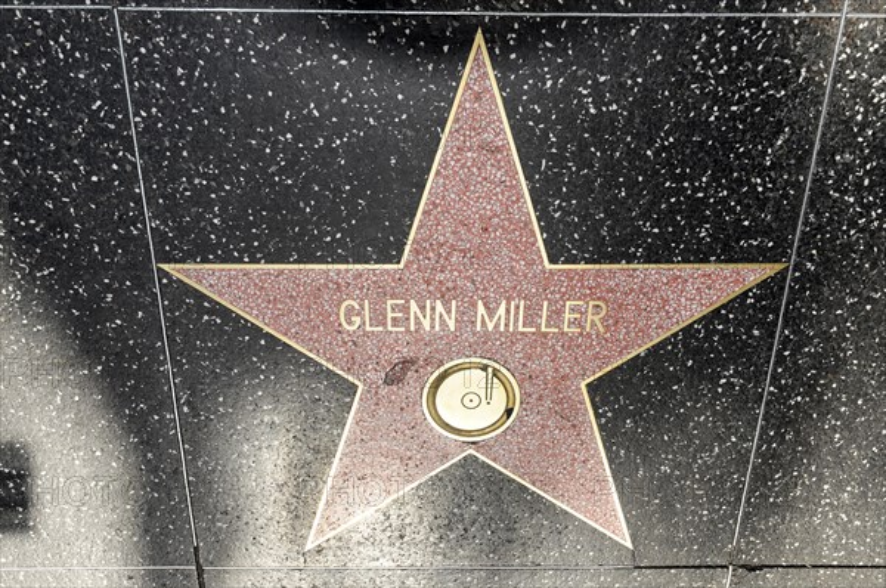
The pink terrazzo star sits 5.4ft from the camera.
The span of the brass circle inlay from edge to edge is 0.5ft.
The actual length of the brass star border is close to 3.0ft.
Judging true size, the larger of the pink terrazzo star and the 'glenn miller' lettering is the pink terrazzo star.
